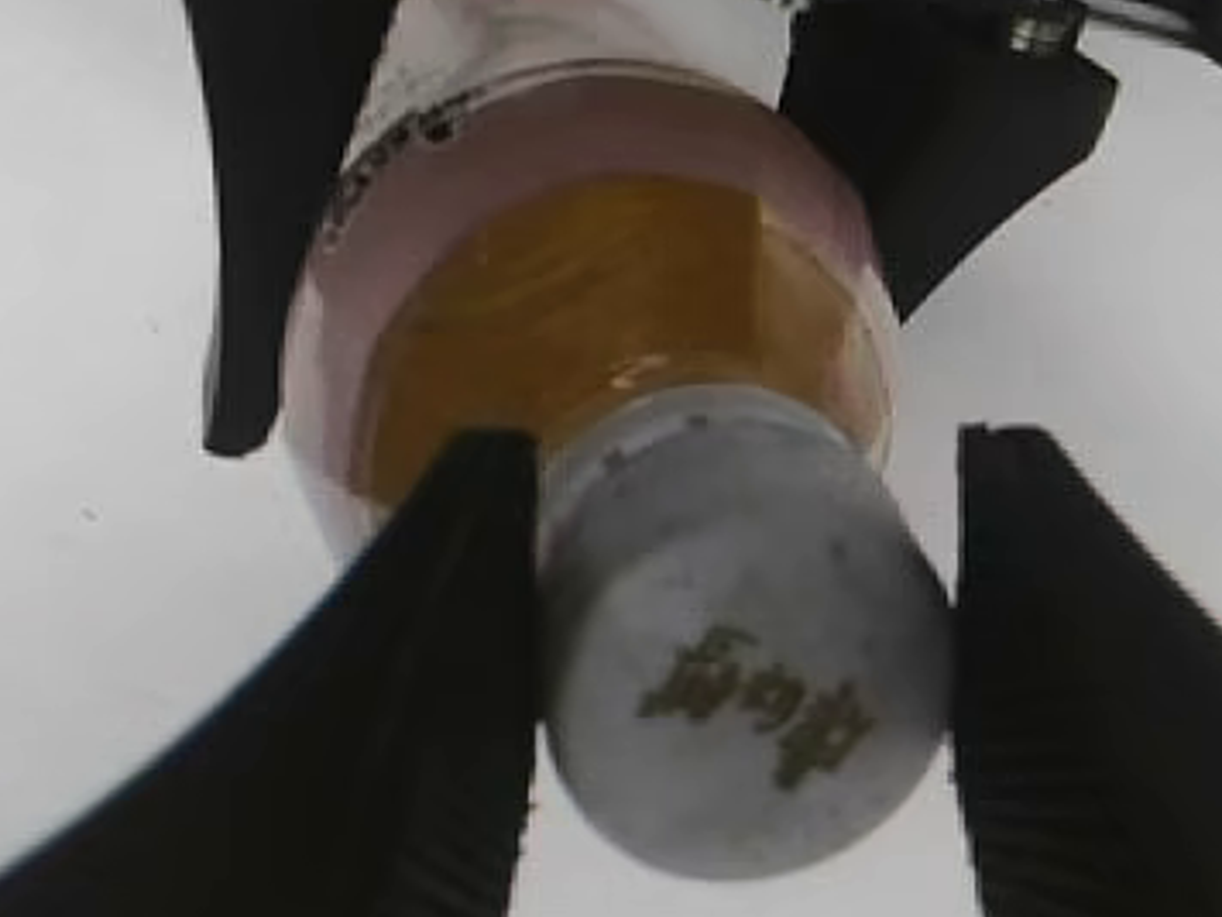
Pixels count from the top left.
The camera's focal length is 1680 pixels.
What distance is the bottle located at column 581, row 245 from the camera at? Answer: Roughly 0.140 meters.
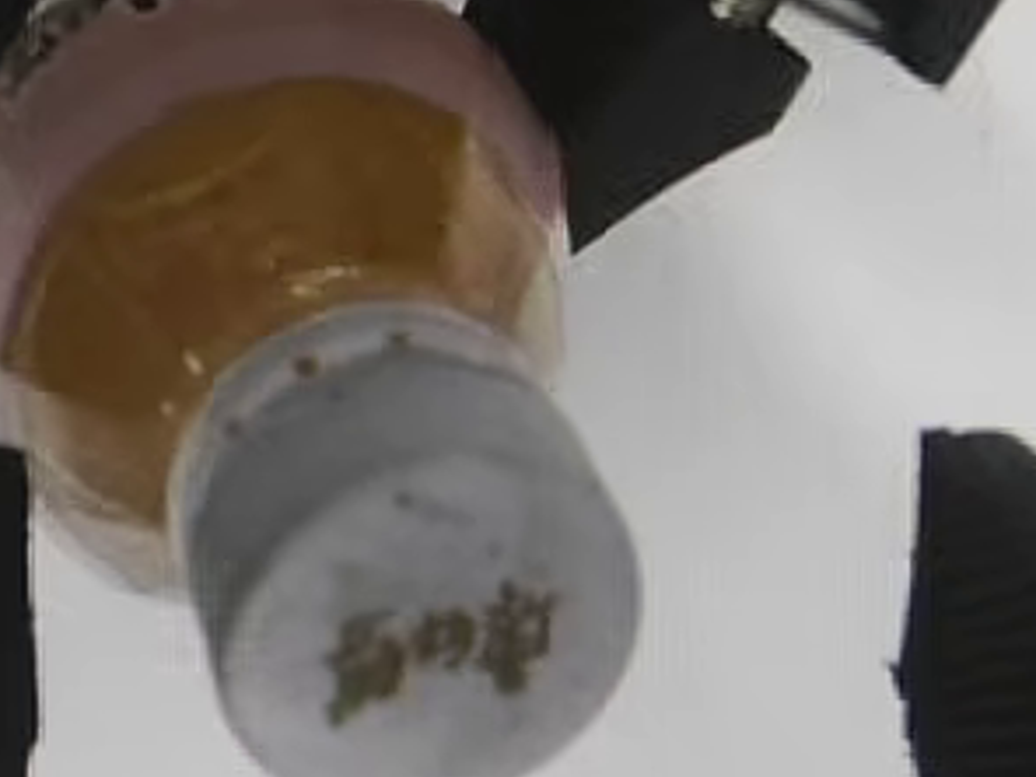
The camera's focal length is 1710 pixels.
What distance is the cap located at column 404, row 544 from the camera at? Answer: Roughly 0.104 meters.
